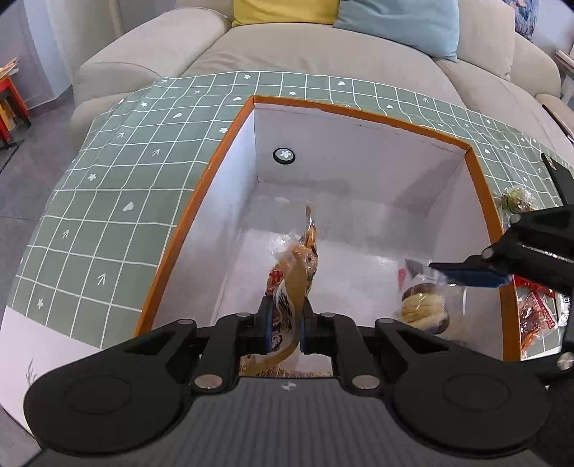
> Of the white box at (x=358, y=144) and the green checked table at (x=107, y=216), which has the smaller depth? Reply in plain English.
For the white box at (x=358, y=144) versus the green checked table at (x=107, y=216), closer to the camera is the white box.
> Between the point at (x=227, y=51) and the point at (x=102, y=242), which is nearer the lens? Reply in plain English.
For the point at (x=102, y=242) versus the point at (x=227, y=51), closer to the camera is the point at (x=102, y=242).
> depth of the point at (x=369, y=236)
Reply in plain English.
From where the picture was taken, the point at (x=369, y=236) is about 27.7 cm away.
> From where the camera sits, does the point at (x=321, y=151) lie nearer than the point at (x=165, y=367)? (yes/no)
no
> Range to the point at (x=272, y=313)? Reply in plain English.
The point at (x=272, y=313) has a depth from the camera of 11.7 cm.
